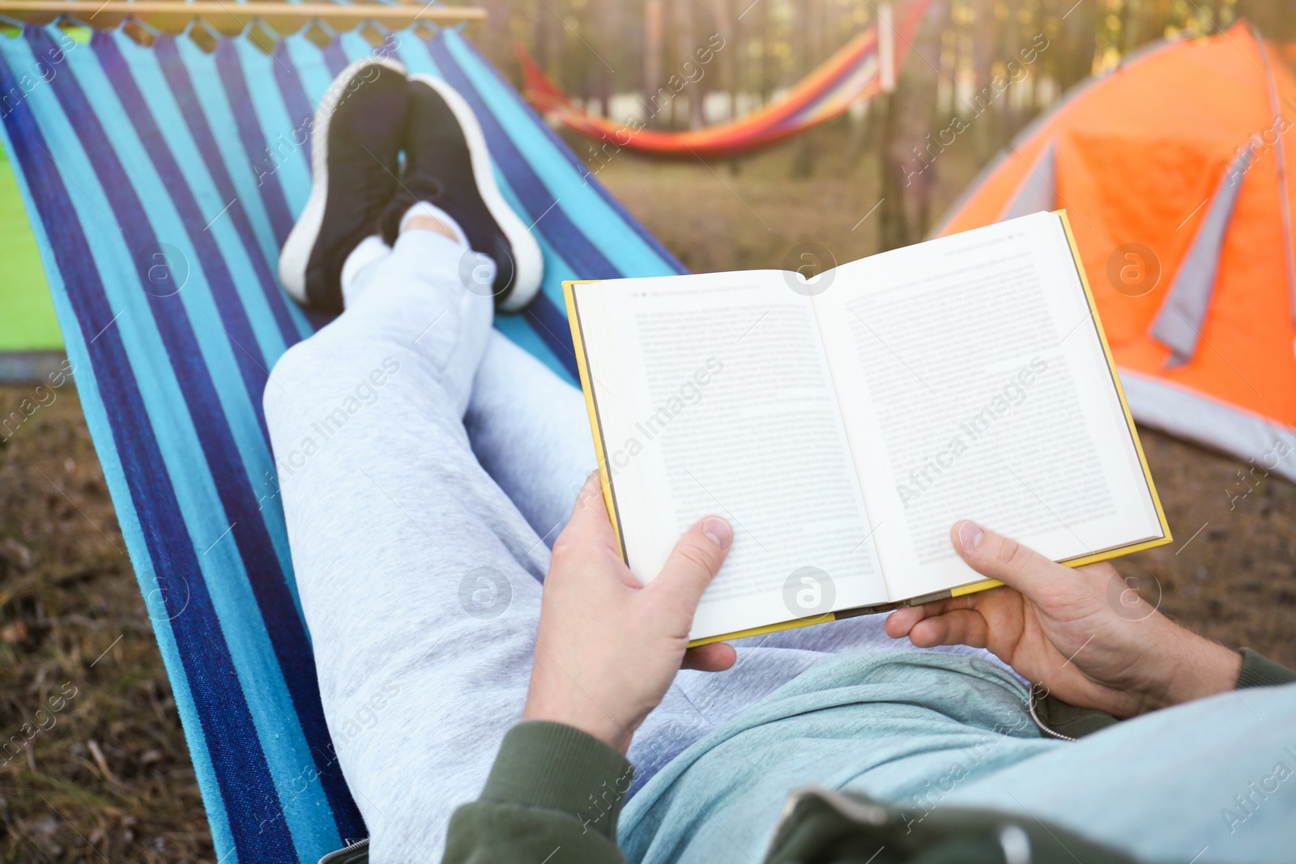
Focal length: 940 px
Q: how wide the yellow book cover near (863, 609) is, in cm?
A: About 27.4 cm across.
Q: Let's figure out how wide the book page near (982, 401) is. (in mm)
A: It's about 140 mm across.
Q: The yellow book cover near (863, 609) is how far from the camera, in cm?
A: About 47.1 cm.
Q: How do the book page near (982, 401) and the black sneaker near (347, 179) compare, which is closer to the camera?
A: The book page, I think.
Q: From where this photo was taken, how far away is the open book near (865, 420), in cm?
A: 49.0 cm from the camera.
